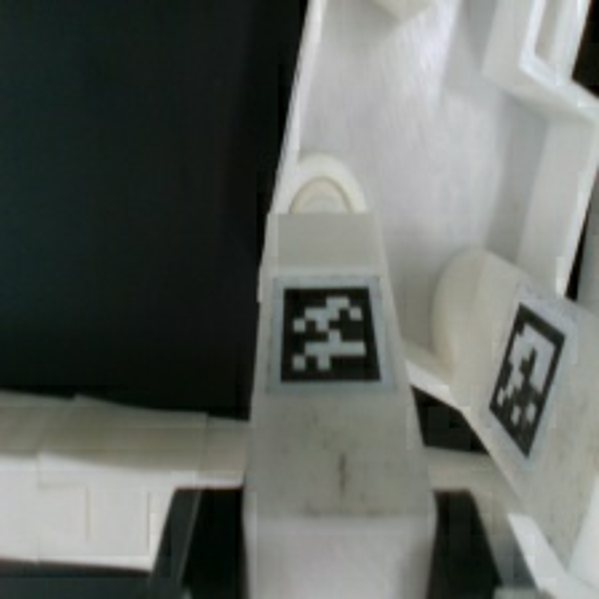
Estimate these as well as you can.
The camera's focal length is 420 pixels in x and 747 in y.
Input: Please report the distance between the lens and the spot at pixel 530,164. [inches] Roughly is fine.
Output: roughly 7 in
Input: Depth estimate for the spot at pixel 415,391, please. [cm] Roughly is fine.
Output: roughly 18 cm
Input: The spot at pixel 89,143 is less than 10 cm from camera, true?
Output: no
